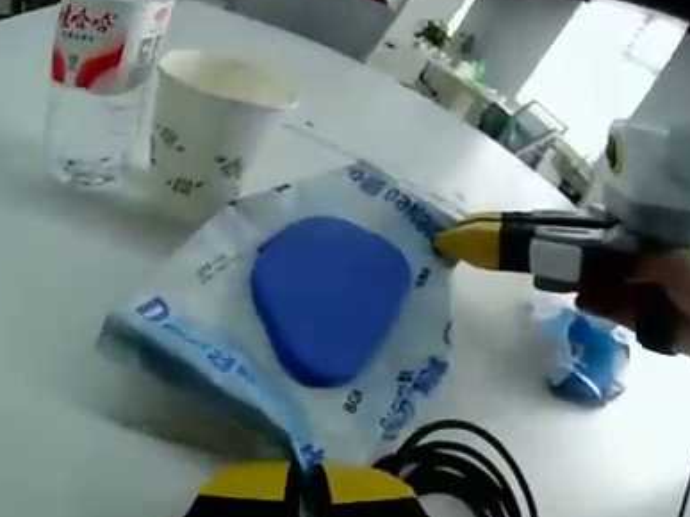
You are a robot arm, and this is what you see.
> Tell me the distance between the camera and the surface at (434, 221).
0.243 m
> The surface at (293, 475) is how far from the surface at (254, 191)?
0.197 m
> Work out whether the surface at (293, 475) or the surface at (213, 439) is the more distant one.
The surface at (213, 439)
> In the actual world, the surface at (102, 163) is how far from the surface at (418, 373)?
0.208 m
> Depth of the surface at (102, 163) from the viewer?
0.186 m
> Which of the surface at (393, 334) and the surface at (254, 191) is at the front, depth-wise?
The surface at (393, 334)
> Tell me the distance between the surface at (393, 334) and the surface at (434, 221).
0.097 m
